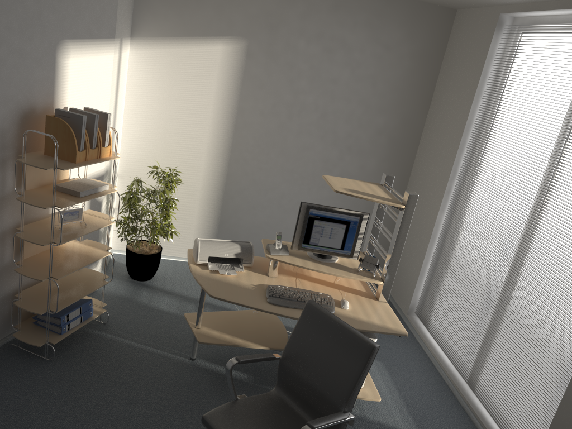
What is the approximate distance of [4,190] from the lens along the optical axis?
3.15 m

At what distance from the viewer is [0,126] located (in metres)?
2.99

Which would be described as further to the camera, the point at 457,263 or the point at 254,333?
the point at 457,263

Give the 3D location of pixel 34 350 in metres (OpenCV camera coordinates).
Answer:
(-1.77, 0.96, 3.49)

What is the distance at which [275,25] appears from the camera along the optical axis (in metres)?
4.63

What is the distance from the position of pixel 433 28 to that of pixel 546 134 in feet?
6.28

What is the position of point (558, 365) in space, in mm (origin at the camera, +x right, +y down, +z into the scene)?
(1695, 941, 3084)

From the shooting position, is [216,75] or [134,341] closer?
[134,341]

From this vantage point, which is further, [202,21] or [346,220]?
[202,21]

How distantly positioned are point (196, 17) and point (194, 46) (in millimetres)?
258

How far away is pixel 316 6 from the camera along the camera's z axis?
4624mm

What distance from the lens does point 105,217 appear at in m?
3.72

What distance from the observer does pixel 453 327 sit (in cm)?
426

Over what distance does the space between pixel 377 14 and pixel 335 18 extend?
42cm

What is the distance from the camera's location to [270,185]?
5.16m

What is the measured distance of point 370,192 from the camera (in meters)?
3.53

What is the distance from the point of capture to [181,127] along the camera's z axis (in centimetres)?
482

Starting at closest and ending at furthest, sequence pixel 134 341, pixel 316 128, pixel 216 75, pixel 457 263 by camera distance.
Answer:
pixel 134 341 → pixel 457 263 → pixel 216 75 → pixel 316 128

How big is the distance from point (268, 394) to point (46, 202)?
181 cm

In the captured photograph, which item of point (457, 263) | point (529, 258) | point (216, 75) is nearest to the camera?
point (529, 258)

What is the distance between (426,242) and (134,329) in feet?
9.14

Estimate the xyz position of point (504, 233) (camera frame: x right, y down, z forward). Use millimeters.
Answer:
(1663, 143, 3777)

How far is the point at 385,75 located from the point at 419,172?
3.47 feet
